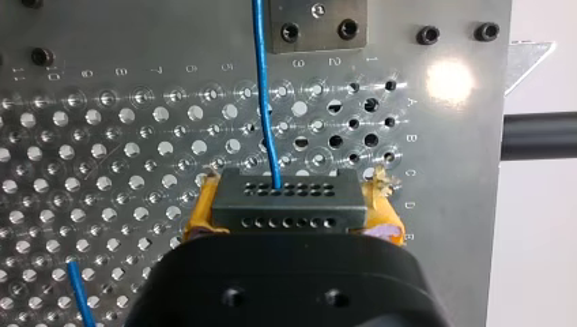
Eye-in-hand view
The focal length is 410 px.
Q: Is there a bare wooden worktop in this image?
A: no
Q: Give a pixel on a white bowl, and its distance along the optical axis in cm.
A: can't see any white bowl
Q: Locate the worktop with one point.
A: (x=102, y=169)
